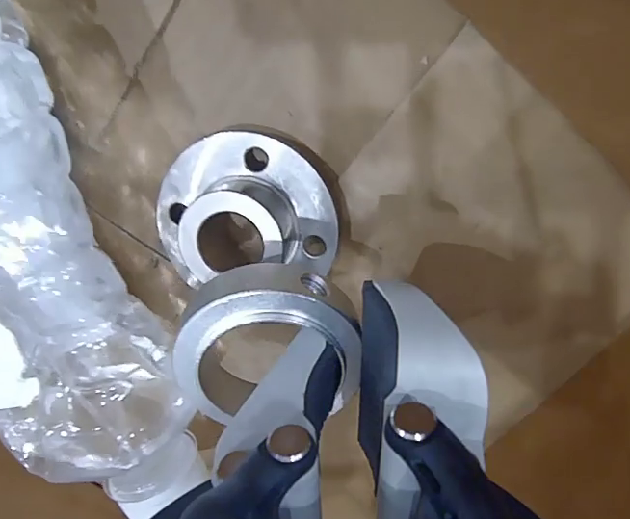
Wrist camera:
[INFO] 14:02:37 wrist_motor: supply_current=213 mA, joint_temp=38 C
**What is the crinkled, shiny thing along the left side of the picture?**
Clear plastic

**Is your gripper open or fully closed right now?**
Slightly open

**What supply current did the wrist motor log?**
213 mA

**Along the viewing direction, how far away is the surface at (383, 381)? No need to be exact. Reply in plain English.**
Depth: 101 millimeters.

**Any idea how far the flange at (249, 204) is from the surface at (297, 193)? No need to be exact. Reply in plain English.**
About 16 millimeters, straight-line.

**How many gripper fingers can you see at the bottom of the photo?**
Two

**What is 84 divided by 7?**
12

